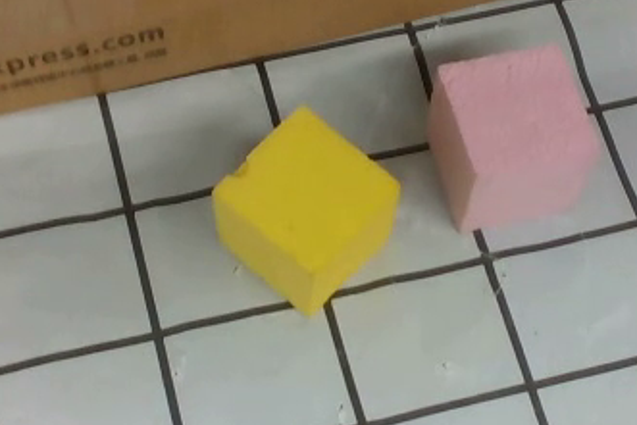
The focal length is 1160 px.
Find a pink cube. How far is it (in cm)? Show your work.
Position in the image: (509, 131)
Edges: (496, 54), (528, 218)
Size in pixels = √((528 − 496)² + (218 − 54)²) = 167 px
Actual size ≈ 4.8 cm
Distance = focal length × actual size / size in pixels = 1160 × 4.8 / 167 = 33.3 cm
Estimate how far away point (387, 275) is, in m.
0.332
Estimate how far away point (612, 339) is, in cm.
32.9
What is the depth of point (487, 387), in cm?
32.1
